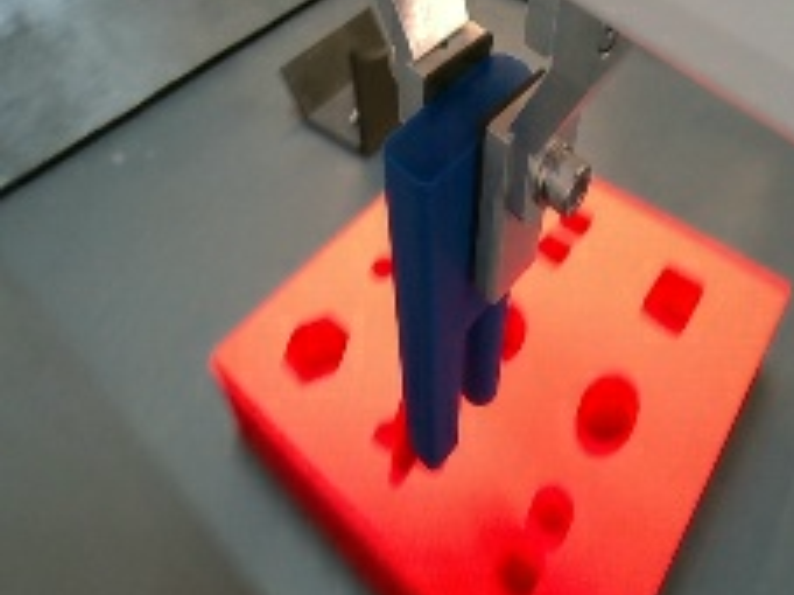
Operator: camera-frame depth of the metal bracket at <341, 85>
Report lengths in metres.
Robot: approximately 0.53 m
